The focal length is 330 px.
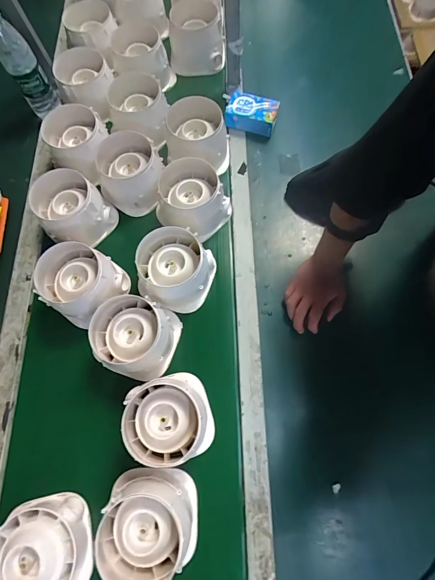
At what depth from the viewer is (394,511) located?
50.4 centimetres

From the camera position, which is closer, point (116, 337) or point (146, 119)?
point (116, 337)

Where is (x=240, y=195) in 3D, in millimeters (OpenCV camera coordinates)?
(47, -197, 685)

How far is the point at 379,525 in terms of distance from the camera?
498mm

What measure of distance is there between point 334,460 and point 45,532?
456 mm

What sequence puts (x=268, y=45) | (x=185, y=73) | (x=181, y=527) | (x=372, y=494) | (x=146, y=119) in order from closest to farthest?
(x=181, y=527) → (x=372, y=494) → (x=146, y=119) → (x=185, y=73) → (x=268, y=45)

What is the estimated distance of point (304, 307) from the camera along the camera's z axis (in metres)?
0.570

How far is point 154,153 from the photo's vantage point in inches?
25.09

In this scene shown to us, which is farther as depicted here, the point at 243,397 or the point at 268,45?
the point at 268,45

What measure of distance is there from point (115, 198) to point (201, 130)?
0.230 m

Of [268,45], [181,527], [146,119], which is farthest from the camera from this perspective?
[268,45]

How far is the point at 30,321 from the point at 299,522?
0.584m

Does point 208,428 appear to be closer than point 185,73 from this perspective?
Yes

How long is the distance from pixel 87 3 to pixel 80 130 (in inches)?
14.04

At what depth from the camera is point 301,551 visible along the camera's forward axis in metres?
0.496

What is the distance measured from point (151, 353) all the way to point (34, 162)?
1.725 feet

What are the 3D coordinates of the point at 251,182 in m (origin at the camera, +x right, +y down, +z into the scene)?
(0.072, -0.227, 0.694)

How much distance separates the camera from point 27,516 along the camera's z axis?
491 millimetres

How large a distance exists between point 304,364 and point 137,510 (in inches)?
13.62

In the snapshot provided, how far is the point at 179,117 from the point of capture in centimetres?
70.1

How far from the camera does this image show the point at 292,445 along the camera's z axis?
555mm

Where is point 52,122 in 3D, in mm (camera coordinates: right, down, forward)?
(-343, -349, 683)

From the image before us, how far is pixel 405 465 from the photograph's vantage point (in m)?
0.526
